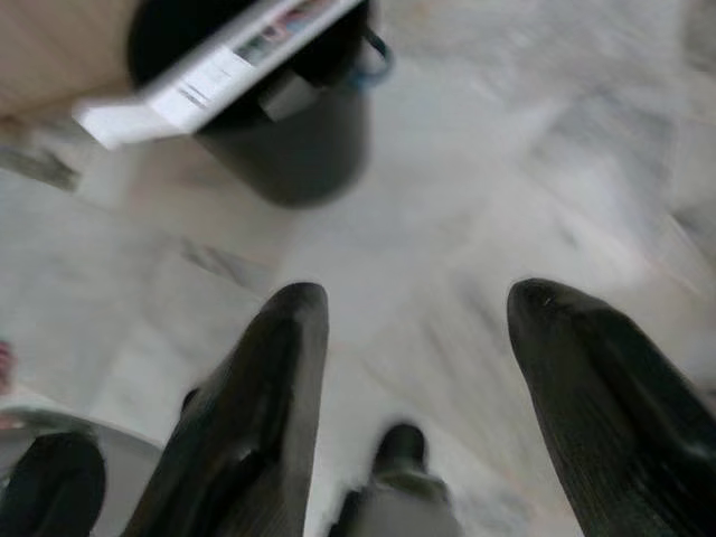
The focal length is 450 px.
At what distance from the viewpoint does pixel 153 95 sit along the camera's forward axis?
45.8 cm

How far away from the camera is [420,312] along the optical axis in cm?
69.8

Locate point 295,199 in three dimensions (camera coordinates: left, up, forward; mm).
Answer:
(98, 103, 763)

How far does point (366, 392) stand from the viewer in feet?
2.22

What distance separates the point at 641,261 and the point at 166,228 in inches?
31.39

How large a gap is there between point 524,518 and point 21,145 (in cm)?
109.1

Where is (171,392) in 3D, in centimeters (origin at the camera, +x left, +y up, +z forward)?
(28.6, -20.6, 71.3)

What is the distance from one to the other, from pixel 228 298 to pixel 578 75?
0.73 metres

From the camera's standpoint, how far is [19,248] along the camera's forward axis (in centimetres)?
85.7

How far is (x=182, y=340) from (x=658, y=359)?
0.76 m

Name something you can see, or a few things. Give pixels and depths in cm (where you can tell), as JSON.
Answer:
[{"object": "bin", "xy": [285, 147]}, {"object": "white box", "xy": [214, 67], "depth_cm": 48.7}]

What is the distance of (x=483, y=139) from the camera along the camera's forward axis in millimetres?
791

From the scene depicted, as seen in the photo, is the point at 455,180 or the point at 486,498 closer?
the point at 486,498

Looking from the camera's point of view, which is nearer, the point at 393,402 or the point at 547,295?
the point at 547,295

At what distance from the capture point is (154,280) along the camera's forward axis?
31.24 inches

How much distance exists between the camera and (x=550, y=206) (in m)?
0.74

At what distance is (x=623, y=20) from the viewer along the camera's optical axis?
837 millimetres
